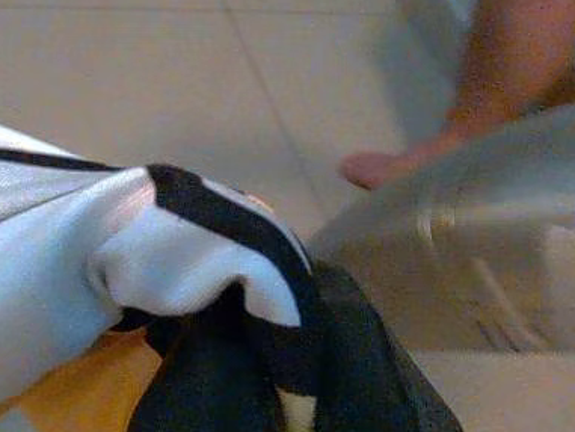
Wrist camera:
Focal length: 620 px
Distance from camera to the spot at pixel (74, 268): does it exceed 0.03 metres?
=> yes
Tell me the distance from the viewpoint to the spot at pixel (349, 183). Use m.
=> I'd say 0.983 metres.
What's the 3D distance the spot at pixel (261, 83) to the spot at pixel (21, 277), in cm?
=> It comes to 97.1 centimetres.
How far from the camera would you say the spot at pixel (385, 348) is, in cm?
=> Looks like 7.1 centimetres.
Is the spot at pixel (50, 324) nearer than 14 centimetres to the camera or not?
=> yes
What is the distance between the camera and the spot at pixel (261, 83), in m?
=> It's 1.014 metres away.
